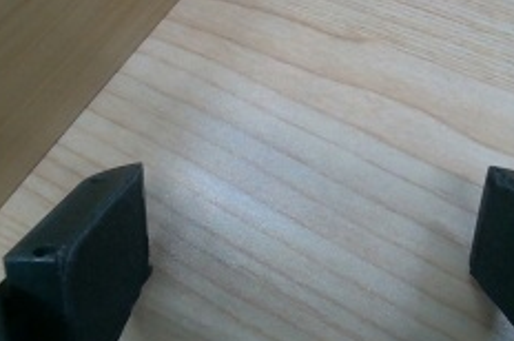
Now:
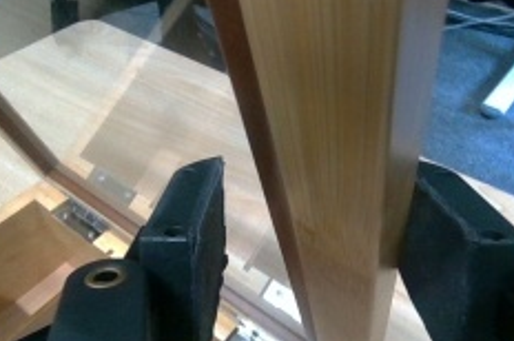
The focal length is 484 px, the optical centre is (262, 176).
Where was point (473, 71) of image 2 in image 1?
out of view
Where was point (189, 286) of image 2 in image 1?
on the gripper
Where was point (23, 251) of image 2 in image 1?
out of view
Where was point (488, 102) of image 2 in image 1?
out of view
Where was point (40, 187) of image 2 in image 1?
out of view
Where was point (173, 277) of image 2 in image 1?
on the gripper
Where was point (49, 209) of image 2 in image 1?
out of view
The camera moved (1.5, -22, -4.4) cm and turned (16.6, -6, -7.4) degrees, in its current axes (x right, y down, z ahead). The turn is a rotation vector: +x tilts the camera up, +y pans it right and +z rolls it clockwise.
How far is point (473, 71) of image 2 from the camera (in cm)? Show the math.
In image 1: out of view, so can't triangulate
Estimated depth ≈ 155.6 cm
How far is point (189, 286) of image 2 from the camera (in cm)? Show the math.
In image 1: it moves with the camera, so can't triangulate
Estimated depth ≈ 7.5 cm
